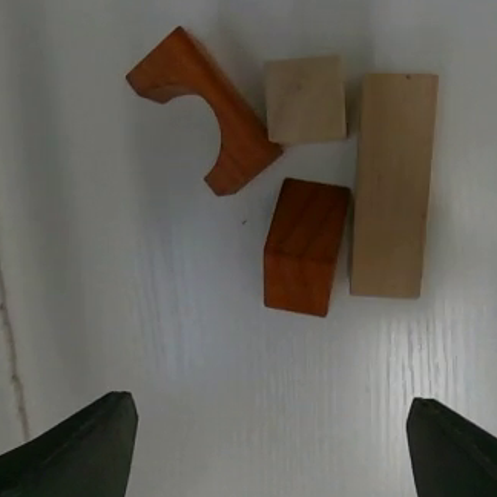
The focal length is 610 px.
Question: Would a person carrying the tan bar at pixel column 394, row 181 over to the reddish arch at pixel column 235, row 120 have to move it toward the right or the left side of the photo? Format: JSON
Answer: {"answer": "left"}

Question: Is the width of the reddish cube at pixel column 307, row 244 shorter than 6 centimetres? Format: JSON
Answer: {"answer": true}

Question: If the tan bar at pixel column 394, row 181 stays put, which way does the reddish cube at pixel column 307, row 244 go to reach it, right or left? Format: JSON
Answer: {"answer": "right"}

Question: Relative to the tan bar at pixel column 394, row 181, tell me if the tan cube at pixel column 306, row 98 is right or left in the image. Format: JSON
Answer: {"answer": "left"}

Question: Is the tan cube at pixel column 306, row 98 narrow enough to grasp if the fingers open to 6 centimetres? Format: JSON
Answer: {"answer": true}

